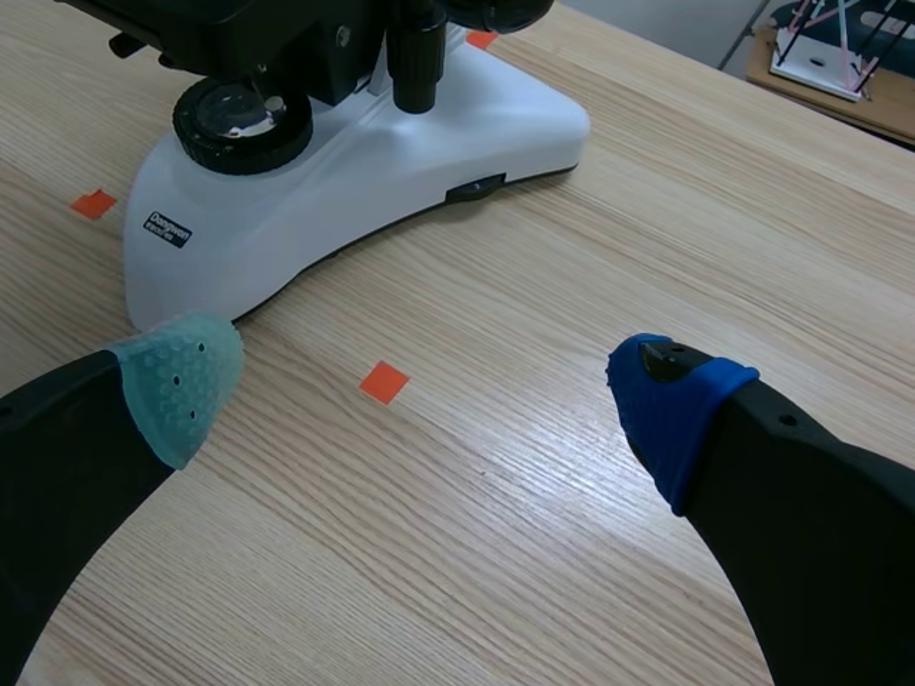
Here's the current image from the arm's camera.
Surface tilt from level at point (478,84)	13 degrees
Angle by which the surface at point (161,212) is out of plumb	70 degrees
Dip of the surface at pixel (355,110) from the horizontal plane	21 degrees
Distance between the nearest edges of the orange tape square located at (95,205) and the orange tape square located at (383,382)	0.195m
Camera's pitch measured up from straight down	29 degrees
